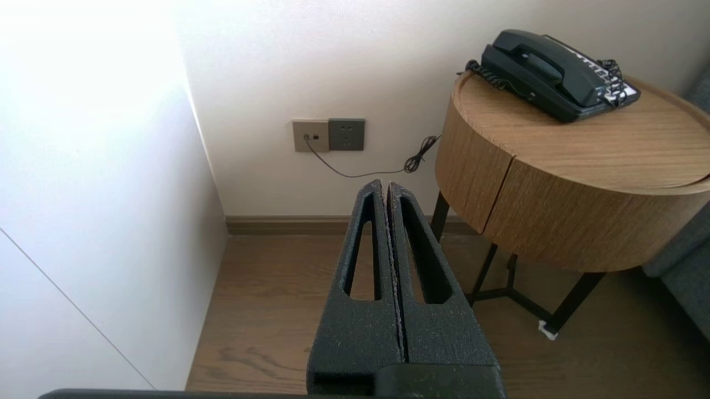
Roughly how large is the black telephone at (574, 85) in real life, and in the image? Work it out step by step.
Actual size ≈ 24.2 cm
Endpoints: (484, 52), (627, 105)
Size in pixels = √((627 - 484)² + (105 - 52)²) = 153 px
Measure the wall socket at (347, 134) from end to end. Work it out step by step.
Actual size ≈ 9.0 cm
Endpoints: (328, 134), (364, 134)
Size in pixels = 364 - 328 = 36 px
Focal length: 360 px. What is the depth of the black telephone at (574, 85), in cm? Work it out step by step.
Depth = focal length × actual size / size in pixels = 360 × 24.2 / 153 = 56.9 cm
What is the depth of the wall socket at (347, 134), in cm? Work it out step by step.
Depth = focal length × actual size / size in pixels = 360 × 9.0 / 36 = 90.0 cm
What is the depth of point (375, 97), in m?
0.851
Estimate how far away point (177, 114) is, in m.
0.778
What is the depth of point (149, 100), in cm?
66.1
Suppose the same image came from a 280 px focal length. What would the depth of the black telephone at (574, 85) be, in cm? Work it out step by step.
Depth = focal length × actual size / size in pixels = 280 × 24.2 / 153 = 44.3 cm
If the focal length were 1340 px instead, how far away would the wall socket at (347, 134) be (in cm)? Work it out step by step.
Depth = focal length × actual size / size in pixels = 1340 × 9.0 / 36 = 335.0 cm
